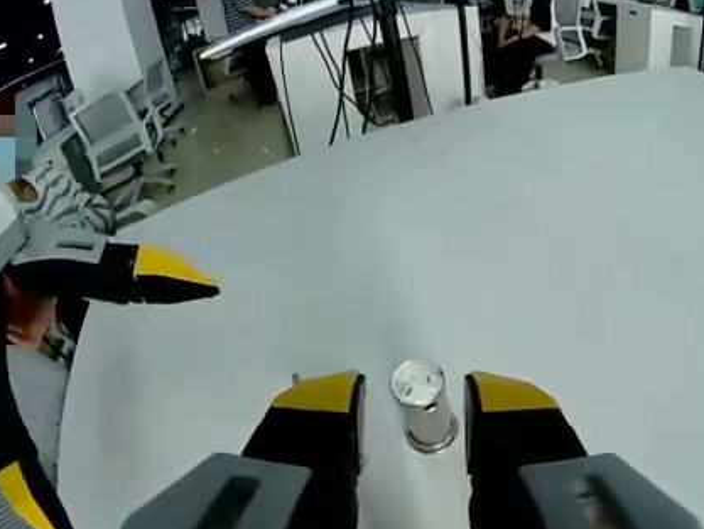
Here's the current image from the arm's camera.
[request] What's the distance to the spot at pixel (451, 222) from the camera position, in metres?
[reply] 0.274
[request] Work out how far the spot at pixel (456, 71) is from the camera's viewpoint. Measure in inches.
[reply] 66.0
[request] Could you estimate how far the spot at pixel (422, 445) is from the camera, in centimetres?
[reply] 15.7
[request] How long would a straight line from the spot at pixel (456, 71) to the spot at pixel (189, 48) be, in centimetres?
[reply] 374.6
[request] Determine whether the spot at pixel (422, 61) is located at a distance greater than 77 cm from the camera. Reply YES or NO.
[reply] YES
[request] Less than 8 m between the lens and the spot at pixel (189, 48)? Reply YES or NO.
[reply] YES
